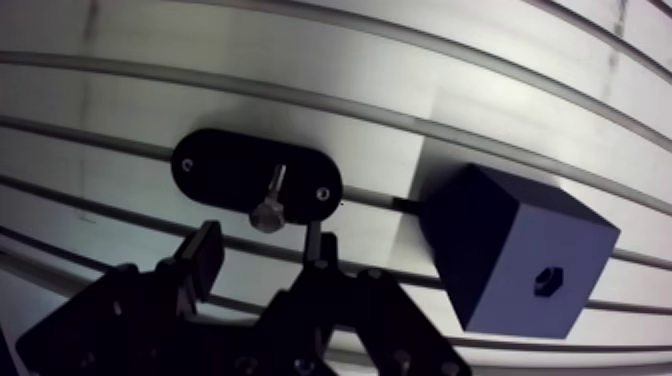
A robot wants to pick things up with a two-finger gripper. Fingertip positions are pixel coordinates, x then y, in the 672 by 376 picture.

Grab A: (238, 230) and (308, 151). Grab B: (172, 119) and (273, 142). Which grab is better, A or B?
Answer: A

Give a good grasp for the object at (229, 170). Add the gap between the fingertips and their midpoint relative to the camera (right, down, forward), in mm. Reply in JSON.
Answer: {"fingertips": [[228, 220], [291, 140]], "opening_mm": 59, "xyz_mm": [-40, -9, 206]}

